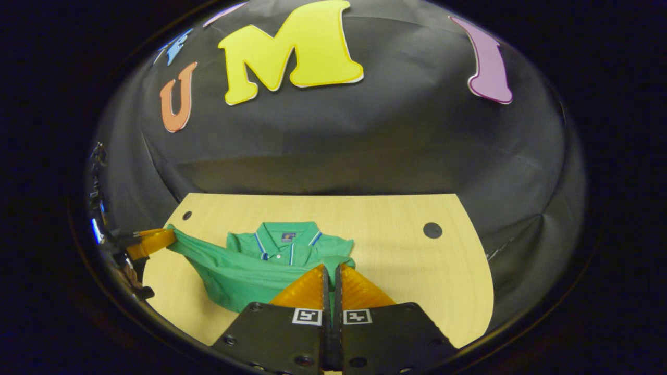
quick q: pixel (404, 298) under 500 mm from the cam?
yep
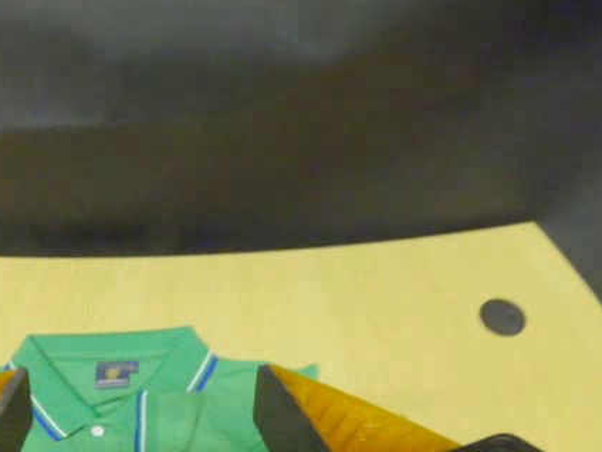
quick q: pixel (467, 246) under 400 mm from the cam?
nope
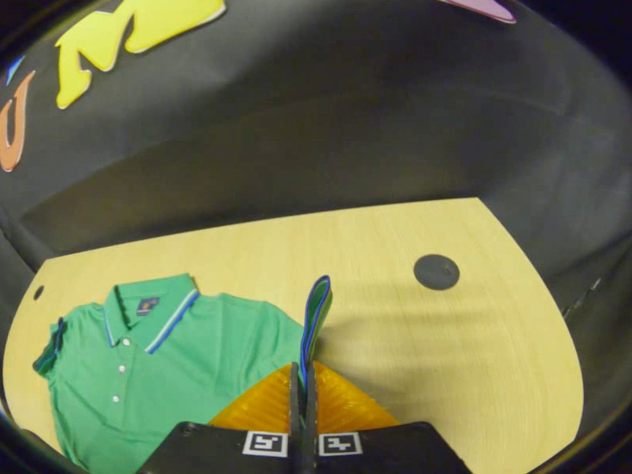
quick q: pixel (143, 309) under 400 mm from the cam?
yep
